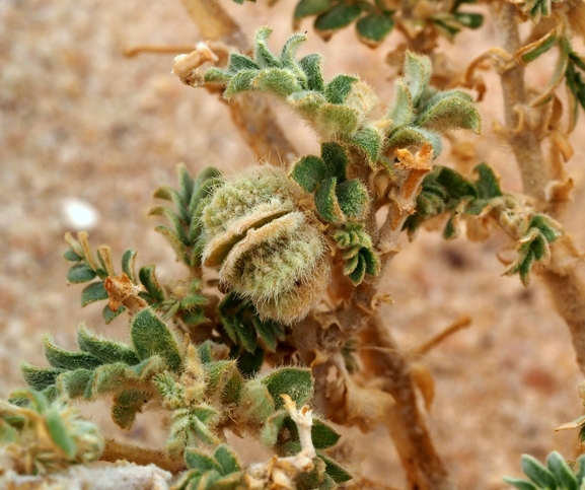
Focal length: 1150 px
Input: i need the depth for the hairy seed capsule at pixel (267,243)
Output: About 8.4cm
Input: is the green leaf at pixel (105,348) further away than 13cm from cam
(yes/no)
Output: No
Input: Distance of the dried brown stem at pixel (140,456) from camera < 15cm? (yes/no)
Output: Yes
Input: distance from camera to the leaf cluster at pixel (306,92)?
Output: About 8.1cm
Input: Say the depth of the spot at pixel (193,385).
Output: About 8.1cm
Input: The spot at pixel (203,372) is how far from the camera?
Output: About 8.2cm
